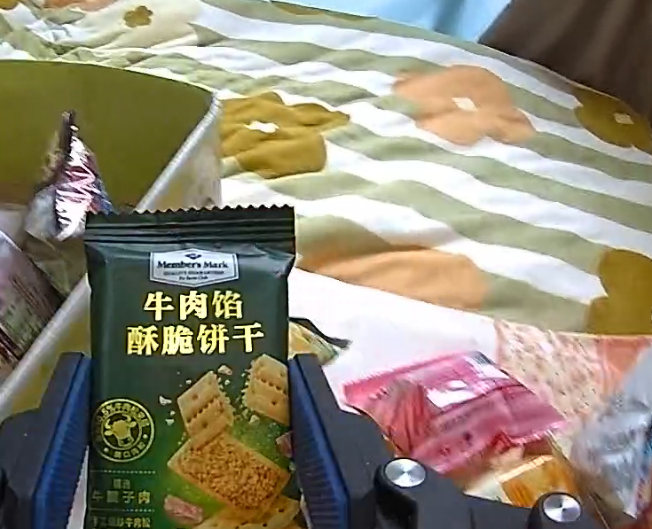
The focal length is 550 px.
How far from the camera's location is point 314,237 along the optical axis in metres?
0.709

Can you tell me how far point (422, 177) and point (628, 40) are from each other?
2.744ft

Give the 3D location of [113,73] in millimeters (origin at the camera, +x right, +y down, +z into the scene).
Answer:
(-163, -152, 390)

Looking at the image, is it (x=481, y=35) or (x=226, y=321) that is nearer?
(x=226, y=321)

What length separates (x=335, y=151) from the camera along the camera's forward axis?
0.866 meters

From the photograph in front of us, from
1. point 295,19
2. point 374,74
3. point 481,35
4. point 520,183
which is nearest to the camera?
point 520,183

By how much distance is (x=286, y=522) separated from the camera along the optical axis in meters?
0.102

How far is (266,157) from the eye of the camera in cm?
82.3

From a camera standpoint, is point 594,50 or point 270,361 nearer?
point 270,361

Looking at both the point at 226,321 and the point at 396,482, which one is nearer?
the point at 396,482

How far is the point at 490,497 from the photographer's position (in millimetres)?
296

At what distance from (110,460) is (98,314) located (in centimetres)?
3.3

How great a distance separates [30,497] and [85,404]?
37mm

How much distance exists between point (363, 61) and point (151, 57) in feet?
1.426

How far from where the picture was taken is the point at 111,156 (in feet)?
1.424

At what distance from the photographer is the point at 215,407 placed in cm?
10.7

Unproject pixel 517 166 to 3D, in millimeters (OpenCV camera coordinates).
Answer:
(348, -165, 919)

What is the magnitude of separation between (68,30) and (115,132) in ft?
2.668

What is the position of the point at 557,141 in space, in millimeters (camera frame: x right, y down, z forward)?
(469, -228, 993)

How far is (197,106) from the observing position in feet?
1.262

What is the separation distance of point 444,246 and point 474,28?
0.972 meters

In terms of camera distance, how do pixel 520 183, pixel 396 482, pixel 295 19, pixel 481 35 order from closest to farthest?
1. pixel 396 482
2. pixel 520 183
3. pixel 295 19
4. pixel 481 35

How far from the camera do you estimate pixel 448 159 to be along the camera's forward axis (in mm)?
901
